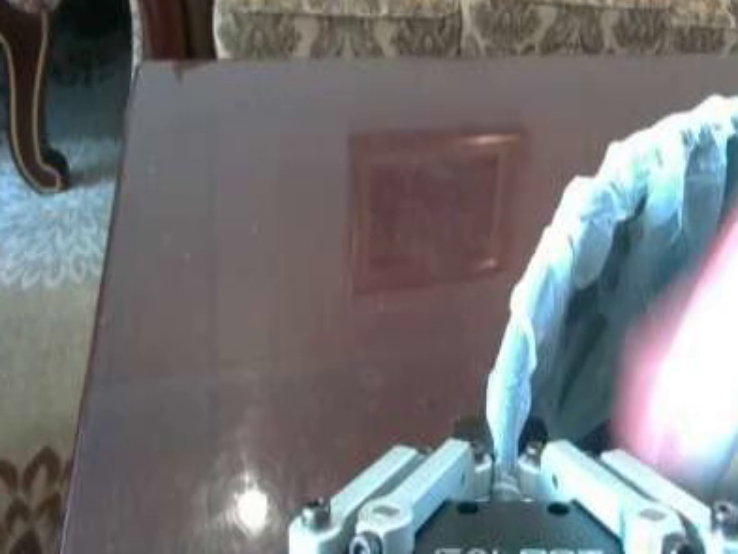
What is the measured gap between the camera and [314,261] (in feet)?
2.18

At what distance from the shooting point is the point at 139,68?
867 millimetres

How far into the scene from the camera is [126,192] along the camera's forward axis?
70.5 cm

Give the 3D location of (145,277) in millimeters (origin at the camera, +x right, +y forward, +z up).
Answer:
(-215, 642, 2)

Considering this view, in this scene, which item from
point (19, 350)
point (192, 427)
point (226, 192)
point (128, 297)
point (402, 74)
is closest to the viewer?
point (192, 427)

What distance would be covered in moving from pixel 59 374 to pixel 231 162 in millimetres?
648

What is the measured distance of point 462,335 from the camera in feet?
1.97

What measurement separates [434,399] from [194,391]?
0.21 m

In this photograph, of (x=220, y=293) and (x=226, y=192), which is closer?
(x=220, y=293)

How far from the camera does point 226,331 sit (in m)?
0.60

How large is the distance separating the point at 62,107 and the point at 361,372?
56.42 inches

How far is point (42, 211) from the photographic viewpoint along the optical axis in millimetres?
1483

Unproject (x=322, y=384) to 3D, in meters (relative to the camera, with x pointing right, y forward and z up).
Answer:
(-0.039, 0.562, -0.070)

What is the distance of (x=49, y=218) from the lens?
1.47m

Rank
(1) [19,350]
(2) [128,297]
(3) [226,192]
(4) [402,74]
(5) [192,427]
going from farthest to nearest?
(1) [19,350]
(4) [402,74]
(3) [226,192]
(2) [128,297]
(5) [192,427]

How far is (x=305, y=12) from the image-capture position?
50.09 inches

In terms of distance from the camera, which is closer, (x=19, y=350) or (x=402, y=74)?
(x=402, y=74)

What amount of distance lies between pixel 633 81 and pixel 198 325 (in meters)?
0.78

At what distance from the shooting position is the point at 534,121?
871mm

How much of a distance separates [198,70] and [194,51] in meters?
0.45

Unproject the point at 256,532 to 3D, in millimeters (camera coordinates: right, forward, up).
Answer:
(-80, 479, -141)

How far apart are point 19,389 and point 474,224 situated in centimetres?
91.3

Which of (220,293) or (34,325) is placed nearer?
(220,293)
